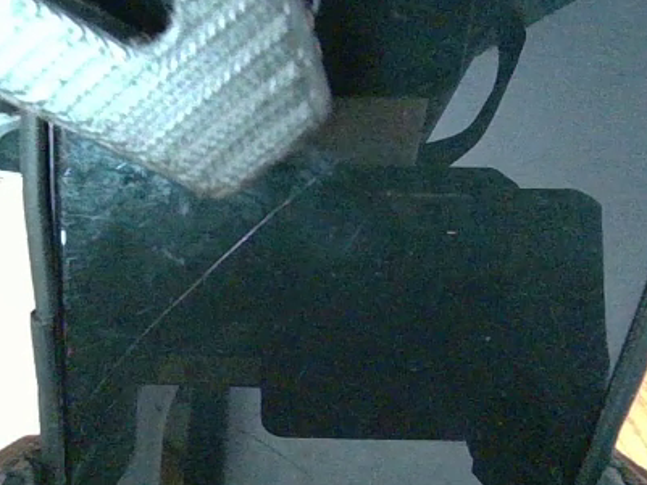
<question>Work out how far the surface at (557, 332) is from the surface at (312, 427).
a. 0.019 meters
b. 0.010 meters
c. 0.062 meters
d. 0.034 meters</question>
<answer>d</answer>
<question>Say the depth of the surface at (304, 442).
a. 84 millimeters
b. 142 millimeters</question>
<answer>a</answer>
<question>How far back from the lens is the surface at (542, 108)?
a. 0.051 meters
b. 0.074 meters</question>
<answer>b</answer>
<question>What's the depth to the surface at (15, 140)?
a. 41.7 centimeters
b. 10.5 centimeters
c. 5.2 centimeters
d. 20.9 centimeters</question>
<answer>d</answer>
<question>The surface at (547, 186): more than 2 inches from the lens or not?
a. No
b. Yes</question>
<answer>b</answer>
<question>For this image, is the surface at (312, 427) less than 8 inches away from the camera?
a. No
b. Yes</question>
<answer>b</answer>
